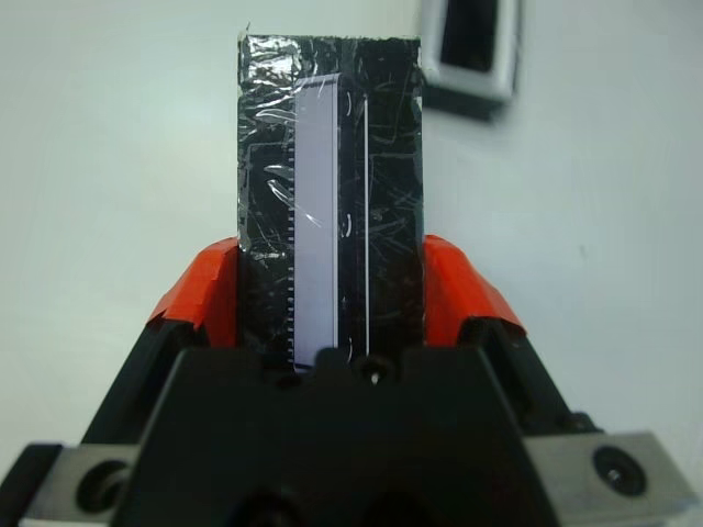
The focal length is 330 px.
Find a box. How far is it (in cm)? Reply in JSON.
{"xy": [475, 49], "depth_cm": 16.0}
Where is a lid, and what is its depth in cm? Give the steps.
Pixel: (330, 209)
Opposite edges: (238, 202), (422, 202)
Span in the image = 422 - 238 = 184 px
Actual span: about 6.2 cm
Distance from the camera = focal length * actual span / span in the image = 330 * 6.2 / 184 = 11.1 cm
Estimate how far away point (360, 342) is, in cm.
10.8
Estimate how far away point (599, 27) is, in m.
0.189
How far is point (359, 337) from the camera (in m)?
0.108
